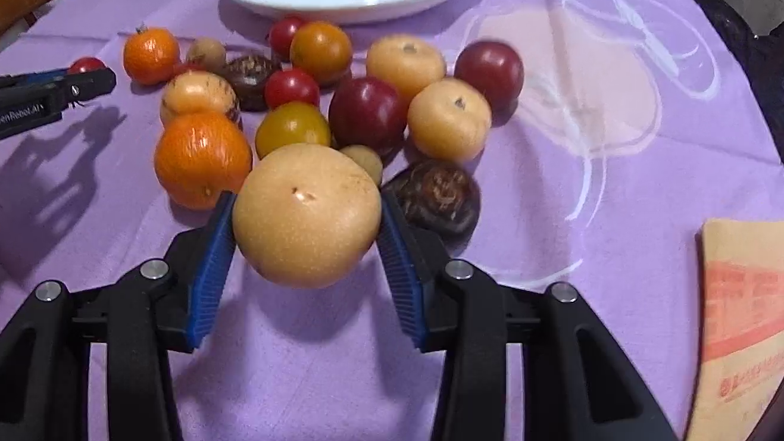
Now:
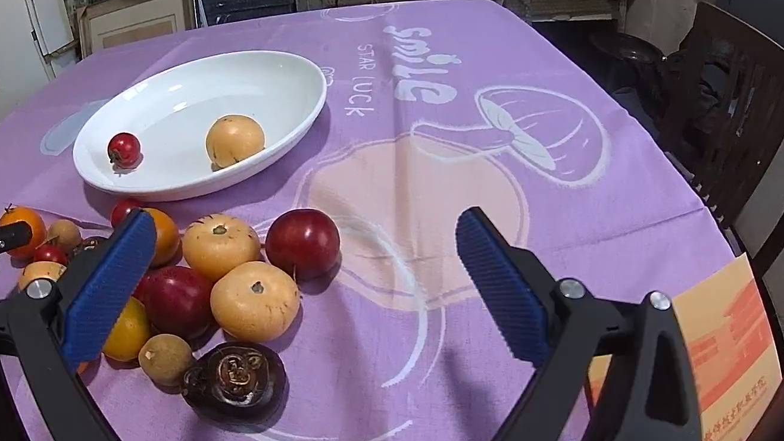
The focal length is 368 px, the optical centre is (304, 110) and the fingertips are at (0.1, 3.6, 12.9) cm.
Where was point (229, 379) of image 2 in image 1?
[435, 196]
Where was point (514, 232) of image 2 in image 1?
[650, 115]
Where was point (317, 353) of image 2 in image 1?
[501, 183]
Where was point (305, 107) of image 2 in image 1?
out of view
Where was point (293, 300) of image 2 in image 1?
[488, 123]
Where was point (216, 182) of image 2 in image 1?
[385, 10]
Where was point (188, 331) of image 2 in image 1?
[378, 147]
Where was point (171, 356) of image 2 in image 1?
[371, 168]
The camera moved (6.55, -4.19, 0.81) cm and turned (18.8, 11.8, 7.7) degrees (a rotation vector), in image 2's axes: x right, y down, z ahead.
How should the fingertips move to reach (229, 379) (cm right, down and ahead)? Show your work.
Same point in image 1: (435, 196)
Lens distortion: too large to triangulate
Depth ≈ 12.4 cm
Right of the camera ≈ -3.2 cm
Down from the camera ≈ 11.6 cm
Offset = (right, down, depth) - fingertips = (-3.2, 11.6, 12.4) - (0.1, 3.6, 12.9) = (-3.3, 8.0, -0.5) cm
Would closing now pinch that exact spot? no
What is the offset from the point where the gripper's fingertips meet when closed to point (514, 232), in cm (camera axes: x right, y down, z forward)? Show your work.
Same point in image 1: (650, 115)
Lens distortion: too large to triangulate
Depth ≈ 18.9 cm
Right of the camera ≈ 12.8 cm
Down from the camera ≈ 7.5 cm
Offset = (right, down, depth) - fingertips = (12.8, 7.5, 18.9) - (0.1, 3.6, 12.9) = (12.7, 3.9, 6.0) cm
Would closing now pinch that exact spot? no
